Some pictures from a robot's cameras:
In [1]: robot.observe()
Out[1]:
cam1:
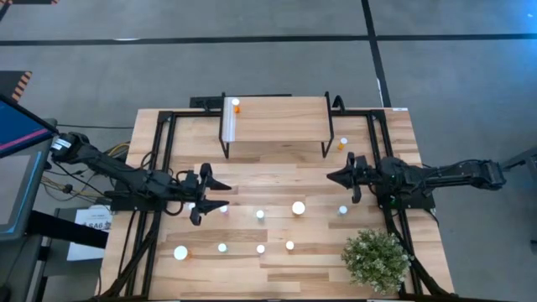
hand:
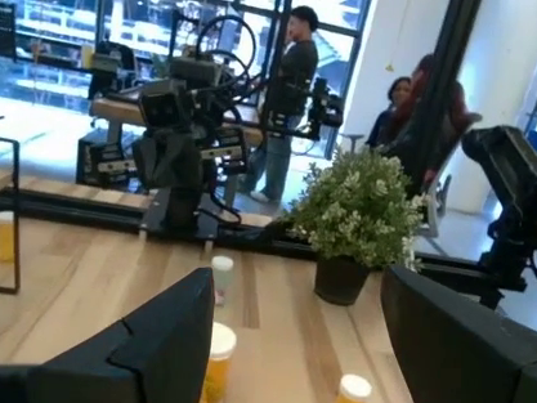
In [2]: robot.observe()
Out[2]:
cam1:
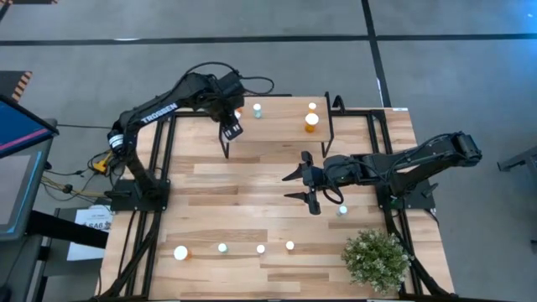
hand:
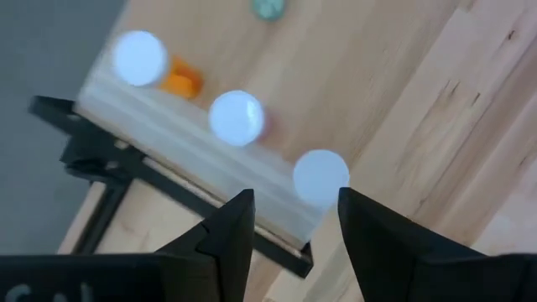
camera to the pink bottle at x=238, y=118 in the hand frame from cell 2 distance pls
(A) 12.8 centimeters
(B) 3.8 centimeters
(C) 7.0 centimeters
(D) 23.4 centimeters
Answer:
A
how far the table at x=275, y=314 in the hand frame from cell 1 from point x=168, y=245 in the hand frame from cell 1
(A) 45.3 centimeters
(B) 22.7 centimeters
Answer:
B
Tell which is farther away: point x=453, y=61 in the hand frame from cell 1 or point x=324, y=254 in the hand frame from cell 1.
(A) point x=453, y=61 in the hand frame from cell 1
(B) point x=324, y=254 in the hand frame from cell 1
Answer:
A
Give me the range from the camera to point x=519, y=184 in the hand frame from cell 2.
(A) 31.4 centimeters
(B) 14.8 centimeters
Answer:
A
